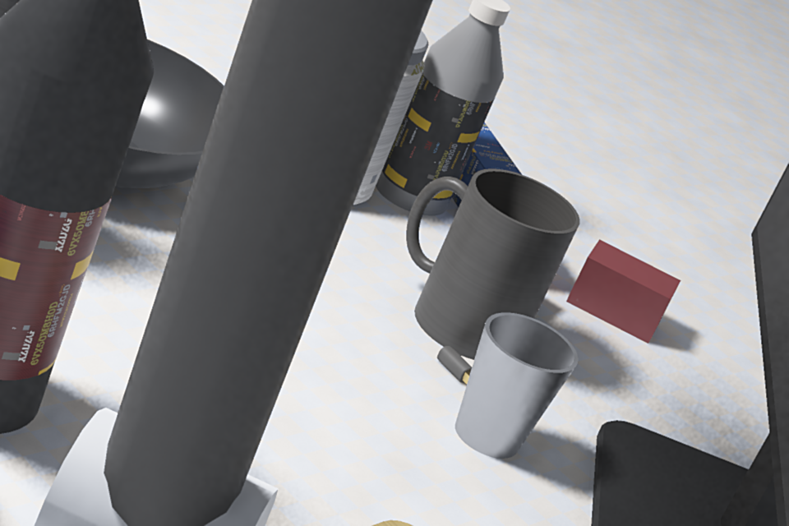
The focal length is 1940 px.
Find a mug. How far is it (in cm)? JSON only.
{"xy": [489, 254], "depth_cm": 136.8}
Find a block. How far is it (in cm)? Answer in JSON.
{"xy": [623, 291], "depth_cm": 152.1}
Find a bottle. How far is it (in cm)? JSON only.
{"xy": [447, 108], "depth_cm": 153.2}
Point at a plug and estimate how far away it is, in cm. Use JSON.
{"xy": [454, 363], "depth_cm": 137.0}
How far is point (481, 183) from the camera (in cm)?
141.2
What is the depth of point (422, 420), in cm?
131.0
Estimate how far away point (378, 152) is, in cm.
151.7
